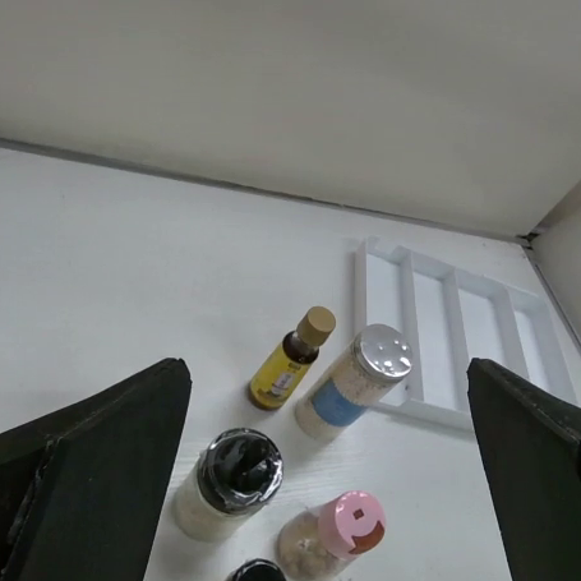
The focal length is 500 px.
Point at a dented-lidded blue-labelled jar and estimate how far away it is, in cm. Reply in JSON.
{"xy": [378, 360], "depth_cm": 44.3}
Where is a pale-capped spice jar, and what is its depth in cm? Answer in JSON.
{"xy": [327, 536], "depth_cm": 38.8}
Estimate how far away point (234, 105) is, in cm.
63.2
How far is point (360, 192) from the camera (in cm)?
81.1
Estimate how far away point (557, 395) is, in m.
0.738
